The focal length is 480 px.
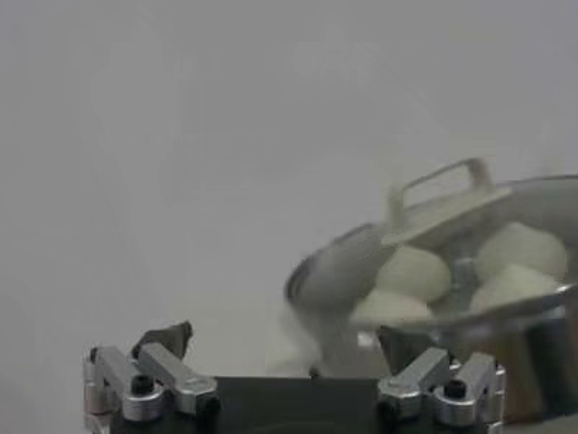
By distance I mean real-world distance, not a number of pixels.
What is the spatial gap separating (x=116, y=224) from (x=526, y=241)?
521 mm

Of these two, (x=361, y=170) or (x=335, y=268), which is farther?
(x=361, y=170)

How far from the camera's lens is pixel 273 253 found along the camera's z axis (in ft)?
2.36

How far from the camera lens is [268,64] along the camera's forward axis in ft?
2.28

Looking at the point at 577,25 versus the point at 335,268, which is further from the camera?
the point at 577,25

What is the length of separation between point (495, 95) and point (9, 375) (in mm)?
843

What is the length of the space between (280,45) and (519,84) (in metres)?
0.38

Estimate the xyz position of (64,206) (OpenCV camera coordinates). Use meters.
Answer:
(-0.320, -0.014, 0.658)

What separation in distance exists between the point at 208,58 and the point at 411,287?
43.6cm

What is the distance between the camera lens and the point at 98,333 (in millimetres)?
680

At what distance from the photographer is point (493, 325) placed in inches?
11.63

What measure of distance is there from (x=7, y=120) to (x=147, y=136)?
0.19 metres

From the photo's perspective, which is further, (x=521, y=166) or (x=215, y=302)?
(x=521, y=166)

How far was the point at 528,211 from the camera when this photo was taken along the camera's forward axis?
0.47 metres

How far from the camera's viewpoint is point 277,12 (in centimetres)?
69.0

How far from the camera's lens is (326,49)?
71.0cm

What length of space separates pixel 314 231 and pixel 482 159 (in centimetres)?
29.6

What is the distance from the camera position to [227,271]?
27.89 inches

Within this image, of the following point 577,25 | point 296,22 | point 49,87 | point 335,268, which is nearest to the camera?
point 335,268

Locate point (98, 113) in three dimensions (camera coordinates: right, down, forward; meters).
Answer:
(-0.269, -0.147, 0.657)

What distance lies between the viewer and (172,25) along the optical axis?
0.67m

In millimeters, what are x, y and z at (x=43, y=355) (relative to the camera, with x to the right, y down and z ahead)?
(-356, 200, 668)

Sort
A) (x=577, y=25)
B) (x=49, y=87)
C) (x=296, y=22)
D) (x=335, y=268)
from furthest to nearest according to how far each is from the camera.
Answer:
(x=577, y=25)
(x=296, y=22)
(x=49, y=87)
(x=335, y=268)
